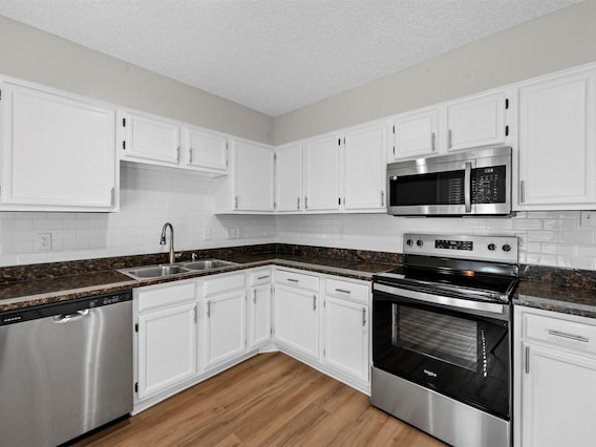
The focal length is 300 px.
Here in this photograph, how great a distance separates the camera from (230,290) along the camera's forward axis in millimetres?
2665

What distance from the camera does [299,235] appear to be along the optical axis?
3.68 m

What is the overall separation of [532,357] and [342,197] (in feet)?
5.88

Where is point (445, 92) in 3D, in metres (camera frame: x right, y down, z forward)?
(1.17, -1.03, 2.33)

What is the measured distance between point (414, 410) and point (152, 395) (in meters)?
1.85

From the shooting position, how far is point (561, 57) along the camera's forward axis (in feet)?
6.03

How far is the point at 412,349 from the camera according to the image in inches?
79.2

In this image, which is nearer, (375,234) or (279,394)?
(279,394)

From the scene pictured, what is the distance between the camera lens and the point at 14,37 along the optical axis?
6.41 feet

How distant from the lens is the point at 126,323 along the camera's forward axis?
6.53 feet

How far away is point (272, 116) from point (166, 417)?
3.20 meters

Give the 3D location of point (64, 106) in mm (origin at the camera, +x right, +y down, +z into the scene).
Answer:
(-1590, -797, 2026)

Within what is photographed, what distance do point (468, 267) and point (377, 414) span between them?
1.30 metres

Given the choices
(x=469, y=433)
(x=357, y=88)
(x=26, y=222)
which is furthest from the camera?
(x=357, y=88)

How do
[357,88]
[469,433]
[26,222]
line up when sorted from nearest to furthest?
[469,433] → [26,222] → [357,88]

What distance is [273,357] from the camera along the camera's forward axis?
2.97 m

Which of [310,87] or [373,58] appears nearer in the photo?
[373,58]

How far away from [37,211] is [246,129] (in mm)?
2077

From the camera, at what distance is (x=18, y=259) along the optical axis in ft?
6.73

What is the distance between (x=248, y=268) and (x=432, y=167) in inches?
70.9

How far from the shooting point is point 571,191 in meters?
1.73

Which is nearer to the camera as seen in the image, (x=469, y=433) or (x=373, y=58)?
(x=469, y=433)

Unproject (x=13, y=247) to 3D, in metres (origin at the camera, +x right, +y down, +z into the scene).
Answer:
(-1.95, 0.16, 2.03)
